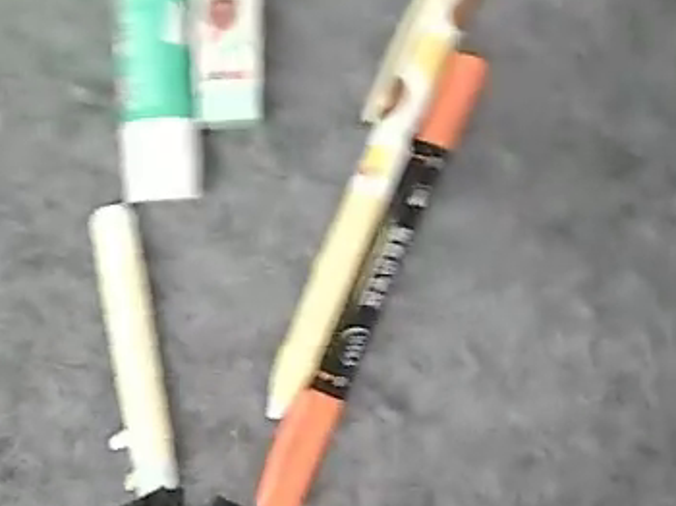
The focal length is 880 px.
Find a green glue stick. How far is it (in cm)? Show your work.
Pixel: (161, 149)
Edges: (116, 58), (190, 54)
Apparent size = √((190 - 116)² + (58 - 54)²) = 74 px
Actual size ≈ 1.9 cm
Depth = focal length × actual size / apparent size = 880 × 1.9 / 74 = 22.6 cm
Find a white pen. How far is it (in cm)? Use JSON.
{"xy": [145, 435], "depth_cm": 25.2}
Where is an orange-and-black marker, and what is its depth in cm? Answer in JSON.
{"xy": [308, 425], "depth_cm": 25.1}
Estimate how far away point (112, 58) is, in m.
0.238
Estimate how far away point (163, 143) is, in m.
0.228
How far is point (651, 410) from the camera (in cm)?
25.6
